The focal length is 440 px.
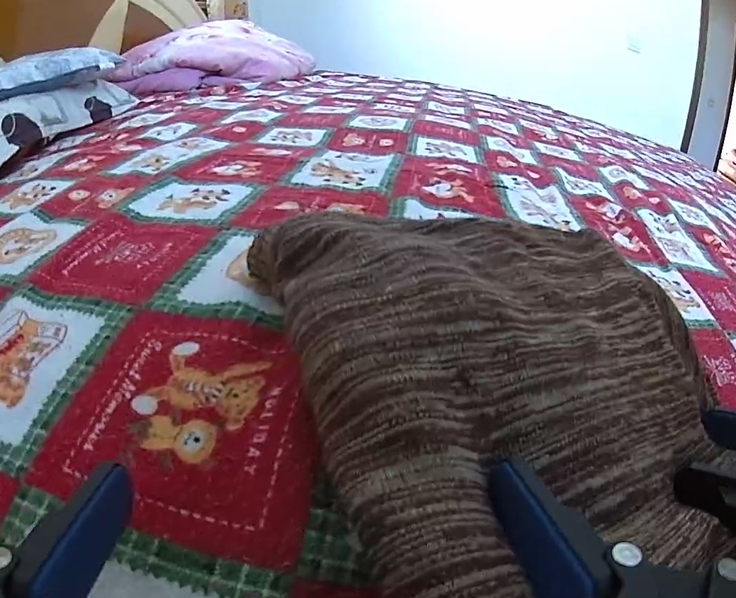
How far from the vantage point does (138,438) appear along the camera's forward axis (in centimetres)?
12.1

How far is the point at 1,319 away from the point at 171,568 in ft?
0.525

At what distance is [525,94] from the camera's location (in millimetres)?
2028

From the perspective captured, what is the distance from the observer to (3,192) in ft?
1.061

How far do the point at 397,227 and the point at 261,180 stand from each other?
204 mm

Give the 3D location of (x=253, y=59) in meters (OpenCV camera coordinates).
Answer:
(-0.254, -0.589, 0.914)

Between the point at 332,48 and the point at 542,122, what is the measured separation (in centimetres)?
157.8

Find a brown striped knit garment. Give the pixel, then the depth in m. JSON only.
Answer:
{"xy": [470, 353], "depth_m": 0.120}

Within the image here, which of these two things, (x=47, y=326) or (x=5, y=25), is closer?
(x=47, y=326)

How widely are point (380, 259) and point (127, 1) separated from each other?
1.364 meters

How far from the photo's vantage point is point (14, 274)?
0.628 ft

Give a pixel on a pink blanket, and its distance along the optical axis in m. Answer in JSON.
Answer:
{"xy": [220, 52], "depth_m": 0.901}

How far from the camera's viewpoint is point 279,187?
0.328 metres

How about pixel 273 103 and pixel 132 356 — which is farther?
pixel 273 103

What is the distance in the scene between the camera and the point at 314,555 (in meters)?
0.100

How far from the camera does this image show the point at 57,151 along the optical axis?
0.462m

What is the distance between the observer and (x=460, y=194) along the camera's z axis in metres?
0.357

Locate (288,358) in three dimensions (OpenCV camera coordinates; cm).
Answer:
(-2.9, 2.2, 15.9)

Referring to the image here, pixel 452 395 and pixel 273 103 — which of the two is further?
pixel 273 103
